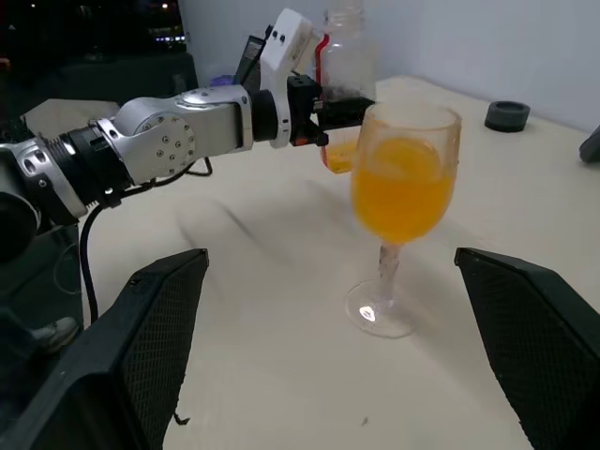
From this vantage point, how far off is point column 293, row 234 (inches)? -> 15.8 in
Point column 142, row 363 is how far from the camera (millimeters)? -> 62 mm
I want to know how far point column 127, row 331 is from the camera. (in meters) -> 0.061 m
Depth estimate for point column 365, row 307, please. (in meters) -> 0.315 m
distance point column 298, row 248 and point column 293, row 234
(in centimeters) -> 2.5 cm
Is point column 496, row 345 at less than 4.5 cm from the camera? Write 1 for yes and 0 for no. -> 0
